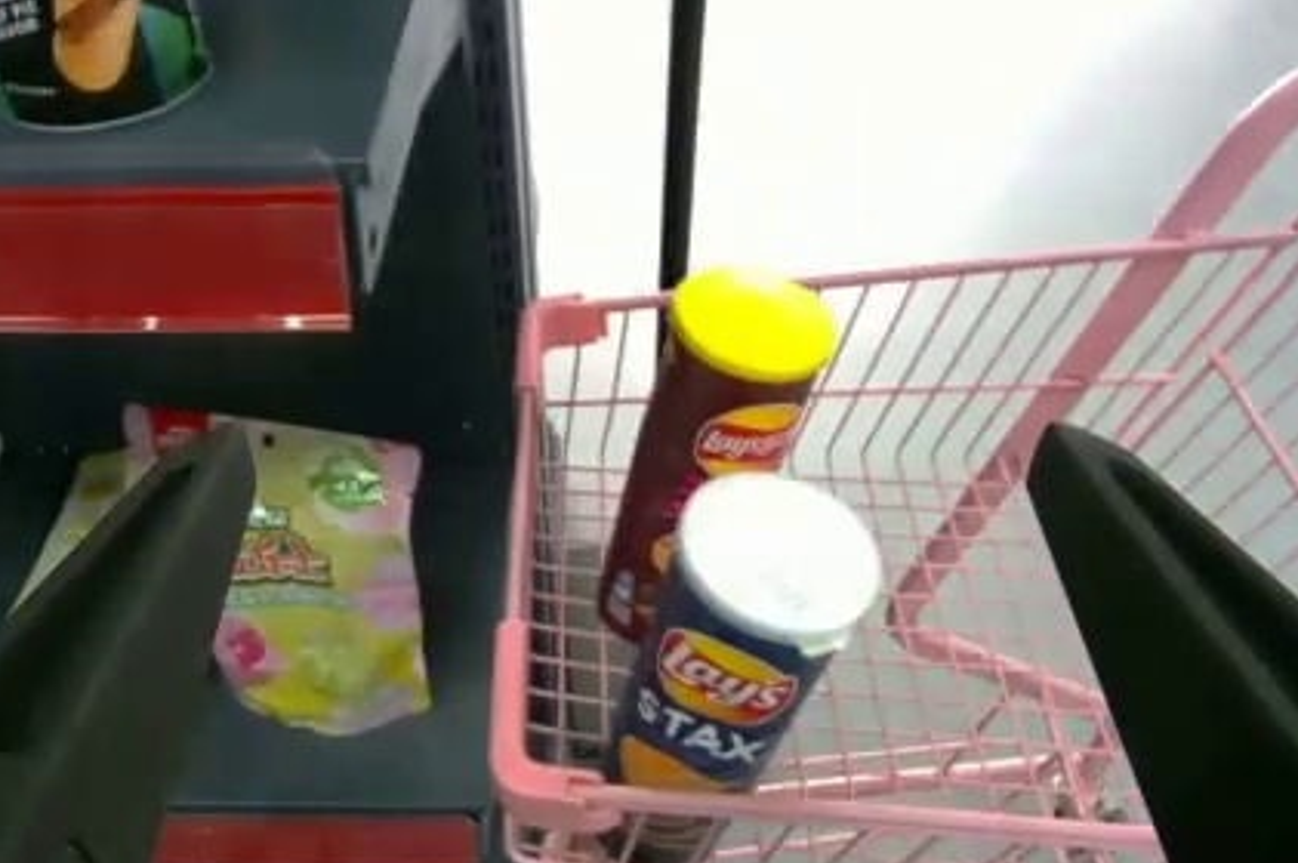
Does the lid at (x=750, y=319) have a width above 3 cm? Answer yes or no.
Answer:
Yes
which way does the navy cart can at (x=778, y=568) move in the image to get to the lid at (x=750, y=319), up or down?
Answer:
up
